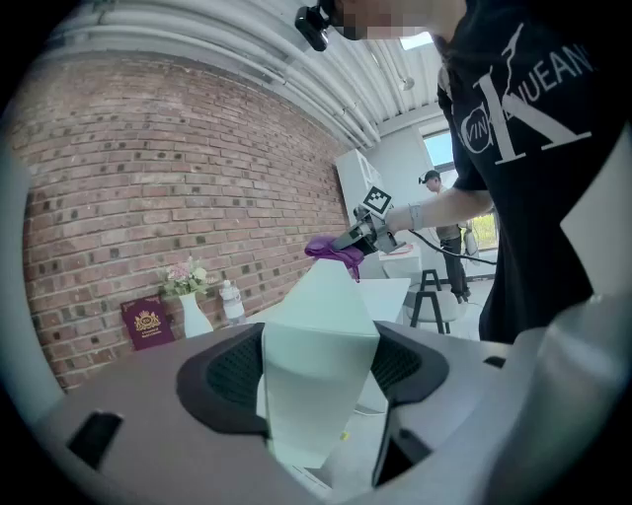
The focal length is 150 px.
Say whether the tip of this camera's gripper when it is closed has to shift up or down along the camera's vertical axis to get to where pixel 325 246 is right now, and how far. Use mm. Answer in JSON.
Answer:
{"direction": "up", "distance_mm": 65}

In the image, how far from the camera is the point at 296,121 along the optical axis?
1.179 metres

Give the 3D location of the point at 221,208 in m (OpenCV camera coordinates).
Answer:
(-0.456, -0.205, 0.640)

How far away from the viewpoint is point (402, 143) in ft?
6.483

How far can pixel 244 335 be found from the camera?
0.216 feet

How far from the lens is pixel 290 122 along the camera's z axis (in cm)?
110.6

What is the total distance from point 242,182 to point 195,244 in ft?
1.364

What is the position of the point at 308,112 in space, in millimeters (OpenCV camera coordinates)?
(-83, -1612, 1367)

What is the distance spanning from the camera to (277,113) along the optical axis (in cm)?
99.5

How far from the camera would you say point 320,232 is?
1.218 metres

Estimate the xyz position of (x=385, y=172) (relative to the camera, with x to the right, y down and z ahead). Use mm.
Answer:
(1200, -1355, 2249)

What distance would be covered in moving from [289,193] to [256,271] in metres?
0.589

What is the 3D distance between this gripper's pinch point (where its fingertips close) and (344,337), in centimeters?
4.8

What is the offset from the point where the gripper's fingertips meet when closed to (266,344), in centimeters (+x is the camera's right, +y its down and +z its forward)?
(-3.2, -0.7, -4.5)

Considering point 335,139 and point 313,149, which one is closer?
point 313,149

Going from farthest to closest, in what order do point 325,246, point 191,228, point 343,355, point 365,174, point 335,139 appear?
point 335,139 → point 365,174 → point 191,228 → point 325,246 → point 343,355

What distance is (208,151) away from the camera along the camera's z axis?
1.922 feet

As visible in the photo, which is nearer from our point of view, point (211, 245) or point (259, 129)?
point (211, 245)

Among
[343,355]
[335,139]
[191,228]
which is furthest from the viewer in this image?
[335,139]

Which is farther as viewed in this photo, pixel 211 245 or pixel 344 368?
pixel 211 245

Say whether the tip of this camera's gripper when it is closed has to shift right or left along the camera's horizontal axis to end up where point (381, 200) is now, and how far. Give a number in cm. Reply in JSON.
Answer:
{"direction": "right", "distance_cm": 14.0}

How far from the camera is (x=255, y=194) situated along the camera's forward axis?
0.793 metres

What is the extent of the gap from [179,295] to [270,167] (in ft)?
2.900

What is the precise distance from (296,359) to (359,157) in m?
1.740

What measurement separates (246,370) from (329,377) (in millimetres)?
43

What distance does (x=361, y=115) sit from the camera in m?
1.473

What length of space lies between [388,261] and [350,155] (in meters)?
1.149
